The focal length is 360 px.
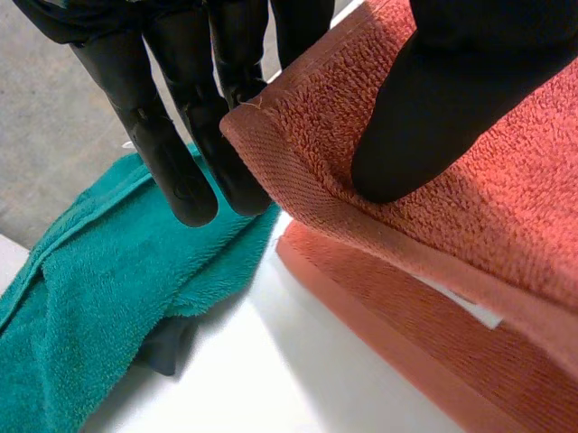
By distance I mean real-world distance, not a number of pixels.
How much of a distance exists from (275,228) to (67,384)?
0.563ft

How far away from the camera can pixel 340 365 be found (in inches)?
7.11

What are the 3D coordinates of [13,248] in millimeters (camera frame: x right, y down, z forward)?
(-426, 45, 542)

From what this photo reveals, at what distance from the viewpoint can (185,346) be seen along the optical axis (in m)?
0.258

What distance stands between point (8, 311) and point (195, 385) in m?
0.156

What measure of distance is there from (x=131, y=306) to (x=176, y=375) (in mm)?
61

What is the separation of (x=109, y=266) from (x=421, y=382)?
0.668ft

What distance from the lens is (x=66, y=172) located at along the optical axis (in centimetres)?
56.1

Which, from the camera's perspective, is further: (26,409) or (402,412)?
(26,409)

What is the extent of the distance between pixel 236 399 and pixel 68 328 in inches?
4.54

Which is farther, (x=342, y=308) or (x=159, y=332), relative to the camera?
(x=159, y=332)

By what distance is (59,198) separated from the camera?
56.9cm

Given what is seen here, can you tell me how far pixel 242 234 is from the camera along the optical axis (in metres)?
0.280

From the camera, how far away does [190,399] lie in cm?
22.3

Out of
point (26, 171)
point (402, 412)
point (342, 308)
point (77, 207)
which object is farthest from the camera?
point (26, 171)

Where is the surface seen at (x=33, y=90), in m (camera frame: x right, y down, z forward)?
(-0.369, -0.186, 0.507)

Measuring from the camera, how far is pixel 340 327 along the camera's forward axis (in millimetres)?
195

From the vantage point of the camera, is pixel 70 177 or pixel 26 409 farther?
pixel 70 177

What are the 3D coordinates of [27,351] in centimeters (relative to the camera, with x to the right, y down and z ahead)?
(-17.6, 8.9, 23.6)

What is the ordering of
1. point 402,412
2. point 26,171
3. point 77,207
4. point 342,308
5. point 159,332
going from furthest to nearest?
1. point 26,171
2. point 77,207
3. point 159,332
4. point 342,308
5. point 402,412

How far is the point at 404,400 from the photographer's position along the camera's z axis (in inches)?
6.17

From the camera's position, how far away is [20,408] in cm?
22.7

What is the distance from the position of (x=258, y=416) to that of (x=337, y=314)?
68mm
